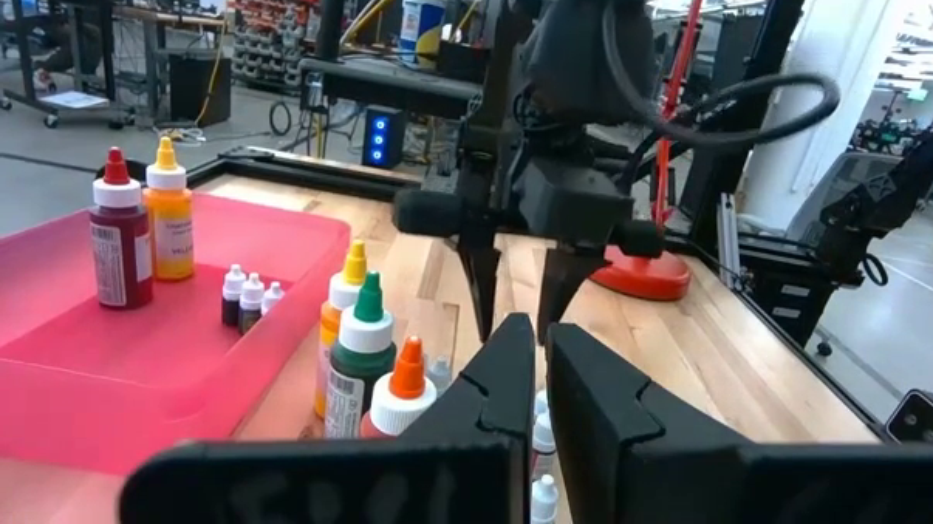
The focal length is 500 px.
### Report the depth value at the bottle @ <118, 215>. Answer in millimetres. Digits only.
367

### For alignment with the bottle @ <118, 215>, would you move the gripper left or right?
left

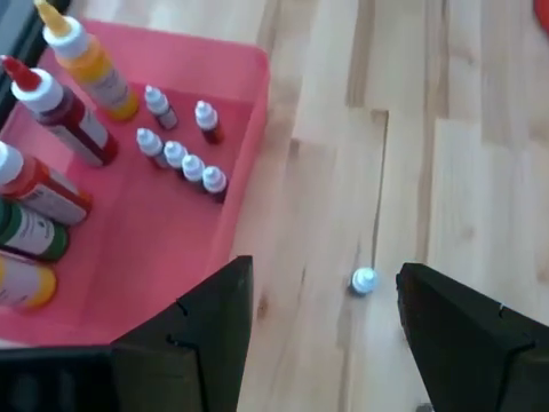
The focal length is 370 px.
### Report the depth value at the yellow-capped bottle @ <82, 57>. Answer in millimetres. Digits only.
282

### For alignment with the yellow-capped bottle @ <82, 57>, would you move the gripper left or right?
left

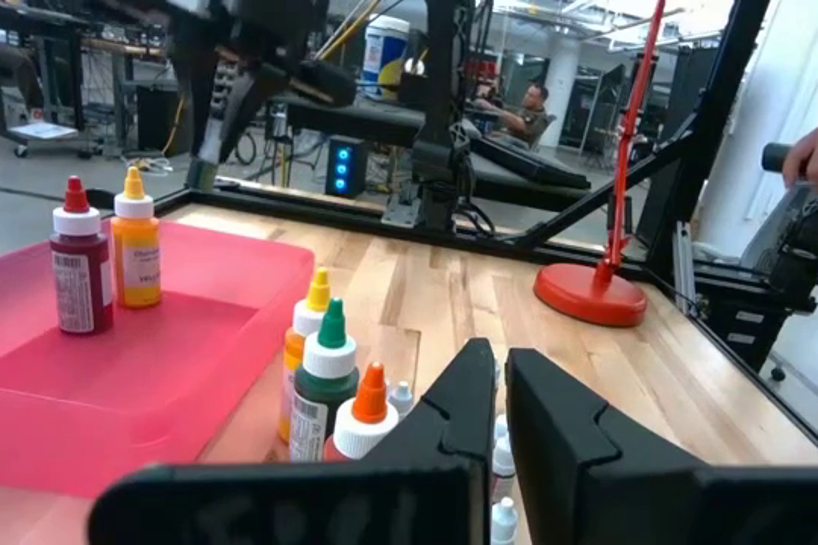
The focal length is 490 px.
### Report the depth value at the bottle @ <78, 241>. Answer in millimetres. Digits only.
369

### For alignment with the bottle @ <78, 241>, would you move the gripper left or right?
left

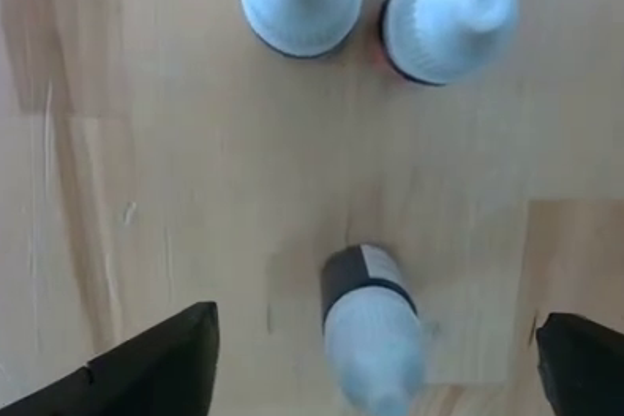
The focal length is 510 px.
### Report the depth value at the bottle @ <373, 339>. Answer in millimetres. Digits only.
83

